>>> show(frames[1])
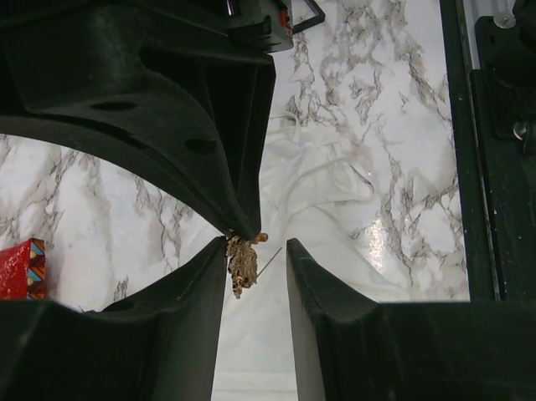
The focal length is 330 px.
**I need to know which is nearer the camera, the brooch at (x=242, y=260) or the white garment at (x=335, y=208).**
brooch

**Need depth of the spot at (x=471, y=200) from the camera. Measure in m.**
0.389

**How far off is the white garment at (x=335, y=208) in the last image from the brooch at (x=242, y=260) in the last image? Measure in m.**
0.250

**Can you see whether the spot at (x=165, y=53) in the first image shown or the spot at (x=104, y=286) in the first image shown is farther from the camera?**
spot at (x=104, y=286) in the first image shown

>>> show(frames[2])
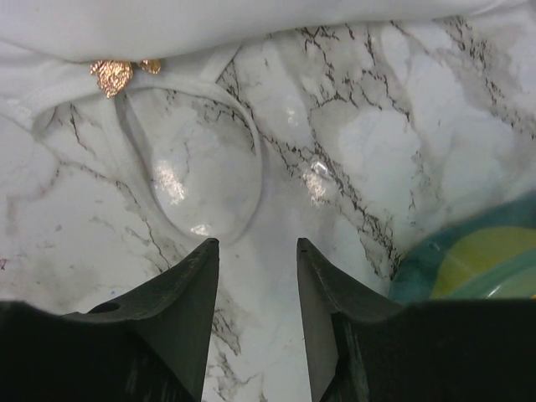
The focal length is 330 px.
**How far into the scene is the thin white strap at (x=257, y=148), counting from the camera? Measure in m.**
0.175

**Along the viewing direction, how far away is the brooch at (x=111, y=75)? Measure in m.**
0.152

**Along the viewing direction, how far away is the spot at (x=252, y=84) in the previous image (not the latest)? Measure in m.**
0.117

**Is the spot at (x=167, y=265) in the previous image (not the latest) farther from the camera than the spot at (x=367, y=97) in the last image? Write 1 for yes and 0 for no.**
1

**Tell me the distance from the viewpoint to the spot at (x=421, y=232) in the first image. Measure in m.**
0.374

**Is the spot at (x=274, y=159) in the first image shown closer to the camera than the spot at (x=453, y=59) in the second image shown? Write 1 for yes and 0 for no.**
0

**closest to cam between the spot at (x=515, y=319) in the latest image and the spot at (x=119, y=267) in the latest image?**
spot at (x=515, y=319) in the latest image

